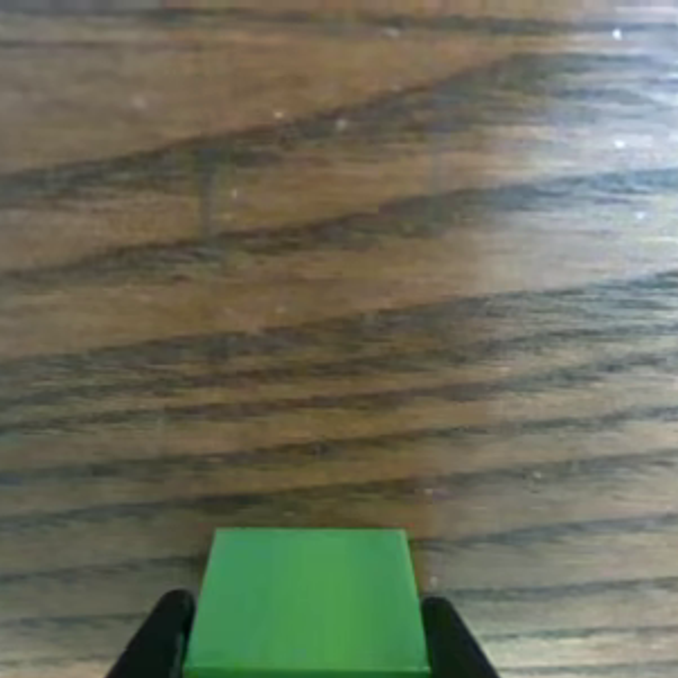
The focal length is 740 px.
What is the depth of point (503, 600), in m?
0.104
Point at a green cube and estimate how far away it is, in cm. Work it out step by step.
Position in the image: (309, 674)
Opposite edges: (185, 670), (429, 670)
Span in pixels = 429 - 185 = 244 px
Real span ~ 2.6 cm
Distance = focal length * real span / span in pixels = 740 * 2.6 / 244 = 7.9 cm
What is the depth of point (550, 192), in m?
0.082
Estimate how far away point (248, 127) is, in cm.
8.0
